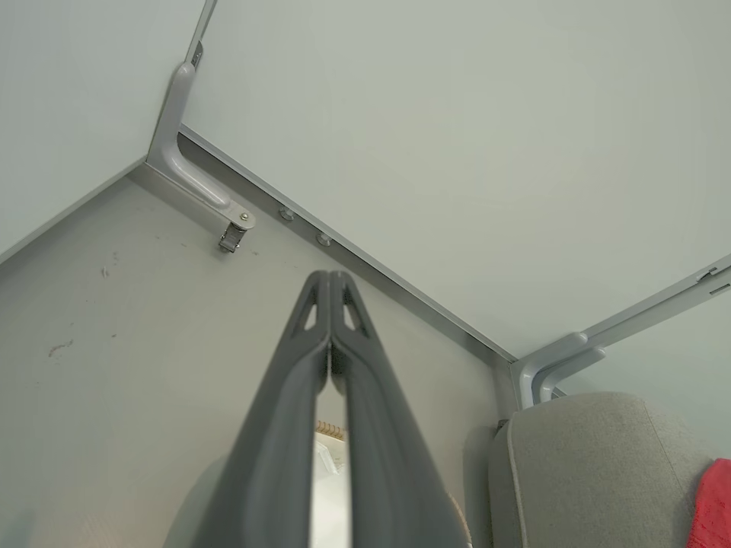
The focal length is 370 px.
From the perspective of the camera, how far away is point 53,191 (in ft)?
1.143

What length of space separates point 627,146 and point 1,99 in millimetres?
734

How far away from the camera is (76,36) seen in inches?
9.94

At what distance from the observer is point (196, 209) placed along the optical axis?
61.8cm

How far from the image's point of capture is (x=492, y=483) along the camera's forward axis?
0.653 meters

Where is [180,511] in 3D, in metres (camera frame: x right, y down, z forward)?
(-0.201, 0.260, 0.387)

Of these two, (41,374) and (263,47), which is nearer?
(41,374)

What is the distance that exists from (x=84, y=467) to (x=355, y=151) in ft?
1.833

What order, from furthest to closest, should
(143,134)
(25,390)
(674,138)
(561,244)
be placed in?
1. (561,244)
2. (674,138)
3. (143,134)
4. (25,390)

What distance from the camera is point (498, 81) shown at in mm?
536

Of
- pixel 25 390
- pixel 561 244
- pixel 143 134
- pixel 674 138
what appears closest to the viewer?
pixel 25 390

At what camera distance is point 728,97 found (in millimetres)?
522

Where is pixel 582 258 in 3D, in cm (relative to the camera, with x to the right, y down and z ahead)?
(38.5, -2.9, 71.5)

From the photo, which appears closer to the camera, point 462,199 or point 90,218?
point 90,218

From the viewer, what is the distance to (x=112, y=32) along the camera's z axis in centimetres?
28.8

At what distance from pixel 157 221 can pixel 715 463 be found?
0.843 meters

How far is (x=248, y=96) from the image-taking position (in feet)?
1.878

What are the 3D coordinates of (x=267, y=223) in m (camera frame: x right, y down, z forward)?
(-0.195, -0.101, 0.730)

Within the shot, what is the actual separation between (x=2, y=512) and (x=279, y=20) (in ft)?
2.127

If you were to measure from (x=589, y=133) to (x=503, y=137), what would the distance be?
0.118m

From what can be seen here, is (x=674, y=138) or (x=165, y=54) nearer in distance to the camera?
(x=165, y=54)

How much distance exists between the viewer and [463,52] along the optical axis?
51.4 cm

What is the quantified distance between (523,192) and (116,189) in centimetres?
65.6
